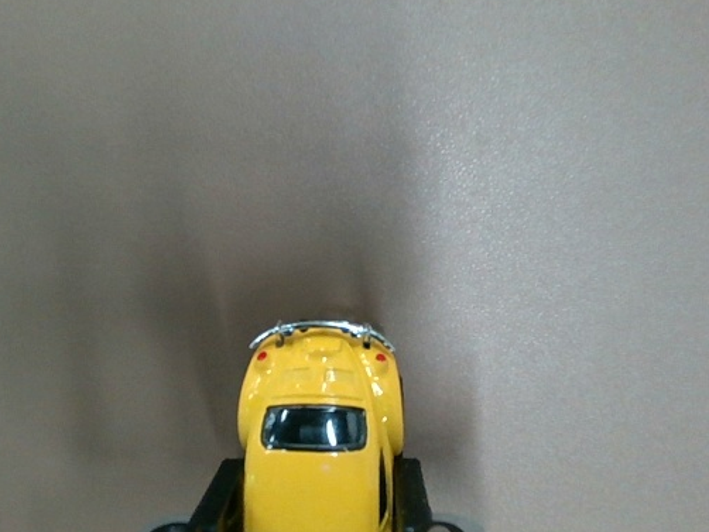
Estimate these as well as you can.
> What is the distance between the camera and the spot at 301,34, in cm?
Looks like 15.4 cm.
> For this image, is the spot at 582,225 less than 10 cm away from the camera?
No
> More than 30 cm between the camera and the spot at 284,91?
No
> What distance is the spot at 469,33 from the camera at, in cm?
I'd say 15.3 cm.
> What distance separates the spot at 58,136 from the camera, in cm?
15.7 cm, roughly.
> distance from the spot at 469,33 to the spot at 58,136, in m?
It's about 0.120 m.
